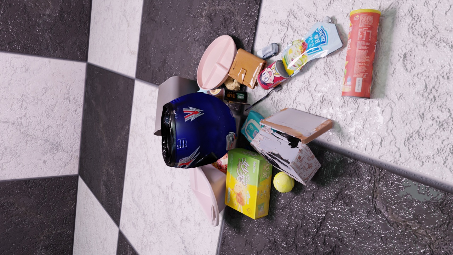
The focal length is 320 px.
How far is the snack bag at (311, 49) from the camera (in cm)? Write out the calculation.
Opposite edges: (282, 62), (337, 30)
Actual size across the view ≈ 18.6 cm
Size in pixels = √((337 - 282)² + (62 - 30)²) = 64 px
Distance from the camera = focal length · actual size / size in pixels = 320 · 18.6 / 64 = 93.0 cm
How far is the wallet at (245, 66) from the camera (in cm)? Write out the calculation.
Opposite edges: (236, 52), (265, 67)
Actual size across the view ≈ 11.4 cm
Size in pixels = √((265 - 236)² + (67 - 52)²) = 33 px
Distance from the camera = focal length · actual size / size in pixels = 320 · 11.4 / 33 = 110.5 cm
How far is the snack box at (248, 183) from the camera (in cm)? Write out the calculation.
Opposite edges: (251, 151), (245, 215)
Actual size across the view ≈ 22.3 cm
Size in pixels = √((251 - 245)² + (215 - 151)²) = 64 px
Distance from the camera = focal length · actual size / size in pixels = 320 · 22.3 / 64 = 111.5 cm
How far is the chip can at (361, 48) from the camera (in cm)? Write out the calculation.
Opposite edges: (365, 9), (354, 97)
Actual size across the view ≈ 22.3 cm
Size in pixels = √((365 - 354)² + (97 - 9)²) = 89 px
Distance from the camera = focal length · actual size / size in pixels = 320 · 22.3 / 89 = 80.2 cm
